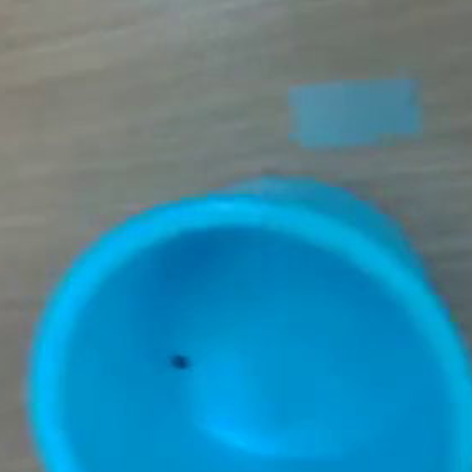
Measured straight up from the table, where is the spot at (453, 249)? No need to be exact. It's 0 mm up.
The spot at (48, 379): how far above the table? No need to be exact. It's 73 mm up.
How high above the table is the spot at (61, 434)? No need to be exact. It's 72 mm up.
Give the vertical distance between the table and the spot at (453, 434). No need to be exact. It's 77 mm up.
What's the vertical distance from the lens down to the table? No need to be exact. The camera is at 279 mm.
